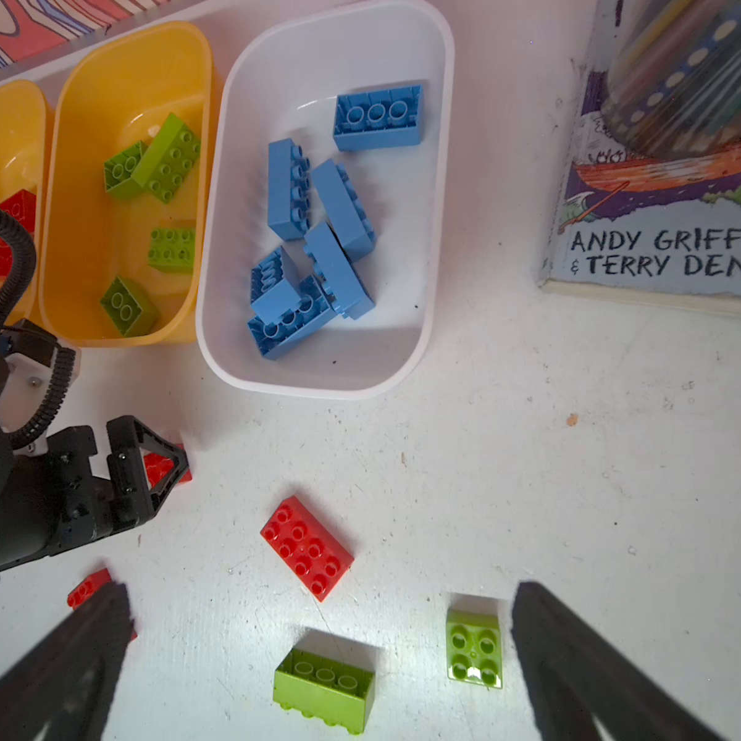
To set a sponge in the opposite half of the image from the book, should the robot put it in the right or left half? left
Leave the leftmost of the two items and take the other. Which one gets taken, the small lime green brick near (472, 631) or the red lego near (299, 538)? the small lime green brick
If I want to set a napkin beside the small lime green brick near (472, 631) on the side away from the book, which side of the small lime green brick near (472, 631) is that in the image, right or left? left
